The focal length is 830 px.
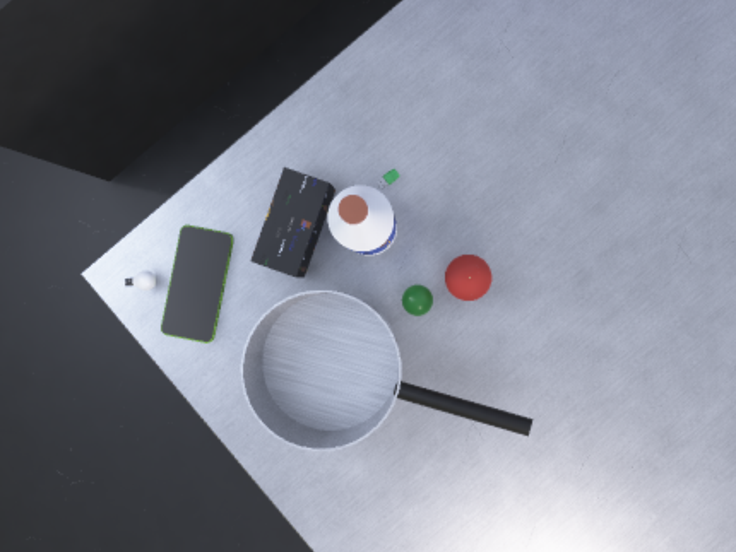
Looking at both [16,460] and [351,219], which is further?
[16,460]

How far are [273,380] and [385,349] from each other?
161 millimetres

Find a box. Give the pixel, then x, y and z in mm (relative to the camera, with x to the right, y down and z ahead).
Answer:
[293,223], at (-96, -69, 1076)

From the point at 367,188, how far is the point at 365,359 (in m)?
0.29

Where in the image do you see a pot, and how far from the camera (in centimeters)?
(336, 375), 114.5 centimeters

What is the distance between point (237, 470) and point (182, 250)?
0.76m

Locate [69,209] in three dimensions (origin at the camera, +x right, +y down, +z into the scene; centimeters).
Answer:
(-63.5, -14.2, 179.1)

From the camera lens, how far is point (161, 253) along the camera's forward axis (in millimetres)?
1164

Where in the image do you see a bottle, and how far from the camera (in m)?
[356, 216], 0.847 m

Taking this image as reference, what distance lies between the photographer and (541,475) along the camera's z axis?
44.53 inches

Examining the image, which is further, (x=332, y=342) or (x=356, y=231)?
(x=332, y=342)

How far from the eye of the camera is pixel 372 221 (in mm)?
914

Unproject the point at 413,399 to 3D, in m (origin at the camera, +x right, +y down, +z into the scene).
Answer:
(0.056, 0.152, 1.025)

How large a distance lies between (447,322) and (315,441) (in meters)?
0.24

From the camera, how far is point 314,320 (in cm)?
114.7

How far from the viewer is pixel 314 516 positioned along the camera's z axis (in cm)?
114.9

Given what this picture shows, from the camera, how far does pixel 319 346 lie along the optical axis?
114.6cm

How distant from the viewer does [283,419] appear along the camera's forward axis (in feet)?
3.66

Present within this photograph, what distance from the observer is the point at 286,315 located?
1.15 m

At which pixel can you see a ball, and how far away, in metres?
(418,299), 1.100 metres
